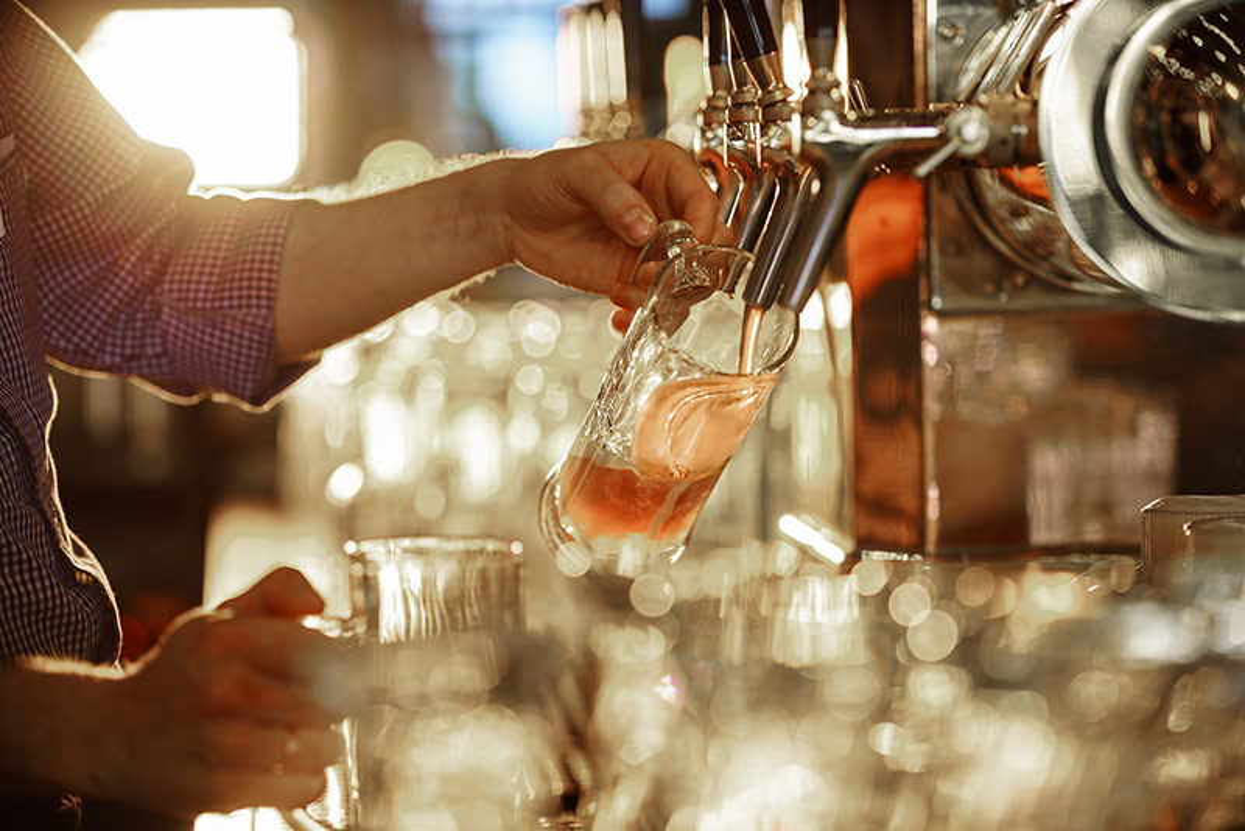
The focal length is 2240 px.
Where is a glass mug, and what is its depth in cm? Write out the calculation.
Location: (666, 411)
Edges: (582, 573), (738, 249)
Size in pixels = sqrt((738 - 582)^2 + (573 - 249)^2) = 360 px
Actual size: about 16.9 cm
Distance from the camera = focal length * actual size / size in pixels = 2240 * 16.9 / 360 = 105.2 cm
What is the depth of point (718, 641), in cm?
82.4
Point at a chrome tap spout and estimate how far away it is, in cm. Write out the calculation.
Location: (847, 178)
Edges: (778, 299), (887, 112)
Size in pixels = sqrt((887 - 778)^2 + (299 - 112)^2) = 216 px
Actual size: about 10.0 cm
Distance from the camera = focal length * actual size / size in pixels = 2240 * 10.0 / 216 = 103.7 cm
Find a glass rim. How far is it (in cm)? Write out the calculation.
Location: (434, 545)
Edges: (343, 545), (522, 545)
Size in pixels = 522 - 343 = 179 px
Actual size: about 7.6 cm
Distance from the camera = focal length * actual size / size in pixels = 2240 * 7.6 / 179 = 95.1 cm
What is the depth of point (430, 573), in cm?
90.9
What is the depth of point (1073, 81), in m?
1.01
